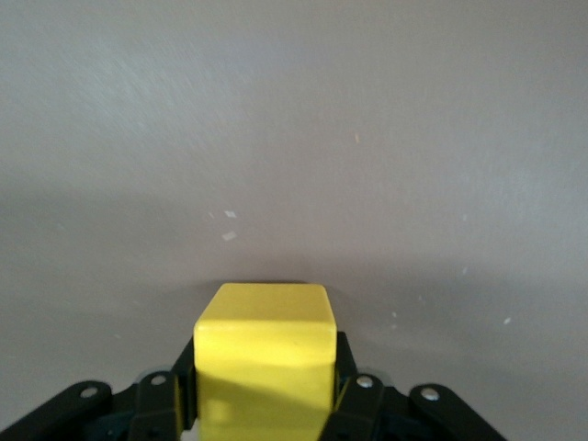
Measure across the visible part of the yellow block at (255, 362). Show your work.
Physical size ≈ 4.9 cm
Opposite edges: (195, 362), (333, 362)
Apparent size = 333 - 195 = 138 px
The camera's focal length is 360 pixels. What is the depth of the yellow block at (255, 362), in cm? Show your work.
Depth = focal length × physical size / apparent size = 360 × 4.9 / 138 = 12.8 cm
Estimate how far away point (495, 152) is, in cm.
17.2
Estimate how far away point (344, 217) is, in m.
0.174
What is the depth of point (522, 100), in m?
0.170
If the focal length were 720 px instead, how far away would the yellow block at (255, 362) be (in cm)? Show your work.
Depth = focal length × physical size / apparent size = 720 × 4.9 / 138 = 25.6 cm
